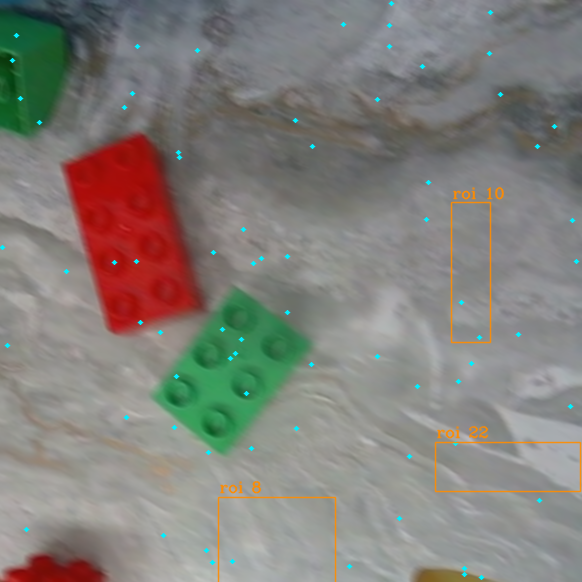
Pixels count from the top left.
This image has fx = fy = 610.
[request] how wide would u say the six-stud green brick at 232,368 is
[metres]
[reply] 0.031
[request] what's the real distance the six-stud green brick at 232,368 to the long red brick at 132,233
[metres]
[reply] 0.058
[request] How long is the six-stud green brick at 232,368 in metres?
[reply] 0.048
